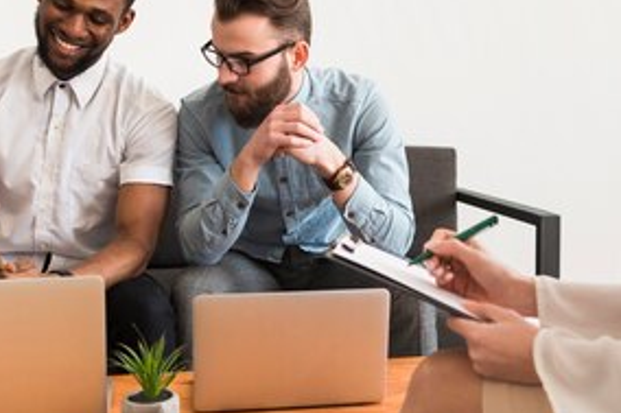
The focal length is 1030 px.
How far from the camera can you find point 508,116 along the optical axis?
3049 mm

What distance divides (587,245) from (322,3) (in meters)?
1.12

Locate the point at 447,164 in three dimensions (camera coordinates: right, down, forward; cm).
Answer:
(36, -11, 271)

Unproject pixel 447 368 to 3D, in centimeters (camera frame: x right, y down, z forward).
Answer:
(15, 18, 115)

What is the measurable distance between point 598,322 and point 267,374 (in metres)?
0.50

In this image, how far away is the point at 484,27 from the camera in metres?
3.00

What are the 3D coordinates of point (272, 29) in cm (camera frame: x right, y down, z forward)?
(-8, -37, 213)

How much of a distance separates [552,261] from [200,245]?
78cm

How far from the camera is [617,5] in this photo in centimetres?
308

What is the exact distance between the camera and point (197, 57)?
9.35ft

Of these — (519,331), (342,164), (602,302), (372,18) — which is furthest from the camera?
(372,18)

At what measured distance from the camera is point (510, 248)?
3099 mm

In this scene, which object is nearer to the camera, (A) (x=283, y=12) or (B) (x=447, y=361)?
(B) (x=447, y=361)

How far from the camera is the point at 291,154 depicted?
6.68ft

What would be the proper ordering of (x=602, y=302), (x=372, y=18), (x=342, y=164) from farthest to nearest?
(x=372, y=18) > (x=342, y=164) > (x=602, y=302)

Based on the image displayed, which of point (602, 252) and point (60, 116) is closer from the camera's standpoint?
point (60, 116)

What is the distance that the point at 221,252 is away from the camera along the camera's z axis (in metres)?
2.18

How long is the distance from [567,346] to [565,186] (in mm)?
2147

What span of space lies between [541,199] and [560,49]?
0.46 m

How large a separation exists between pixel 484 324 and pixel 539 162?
6.72 ft

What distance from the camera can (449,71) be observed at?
2.99 m

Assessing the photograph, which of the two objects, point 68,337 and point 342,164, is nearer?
point 68,337

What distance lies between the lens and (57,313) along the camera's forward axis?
138cm
